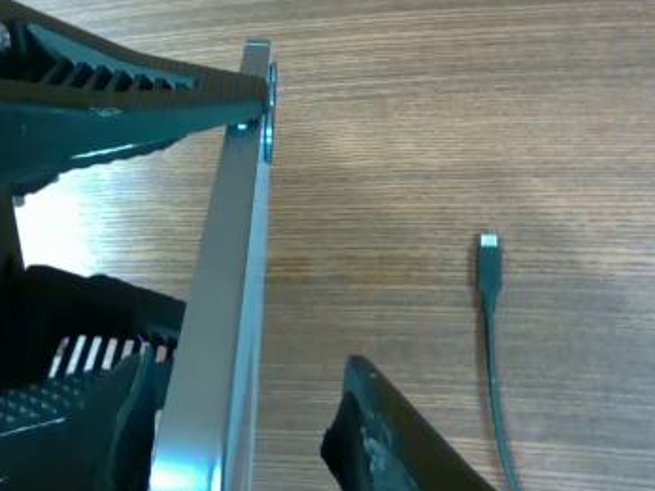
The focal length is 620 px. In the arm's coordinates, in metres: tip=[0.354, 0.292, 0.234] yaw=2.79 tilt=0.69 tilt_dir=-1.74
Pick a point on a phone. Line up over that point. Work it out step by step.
Phone: pixel (223, 274)
Where the gripper would land: (245, 383)
Error right in the picture: about -0.003 m
Error up in the picture: about 0.017 m
Picture right, in the arm's axes = (cos(yaw), sin(yaw)) = (cos(2.79), sin(2.79)) = (-0.939, 0.344)
Picture up, in the arm's axes = (-sin(yaw), cos(yaw)) = (-0.344, -0.939)
Move = error right * picture right + error up * picture up = -0.003 * (-0.939, 0.344) + 0.017 * (-0.344, -0.939) = (-0.003, -0.017) m
New position = tip + move = (0.354, 0.292) + (-0.003, -0.017) = (0.351, 0.275) m
Distance to move = sqrt((-0.003)^2 + (-0.017)^2) = 0.017 m
Lined up to begin with (within 0.02 m)? 0.017 < 0.02, so yes
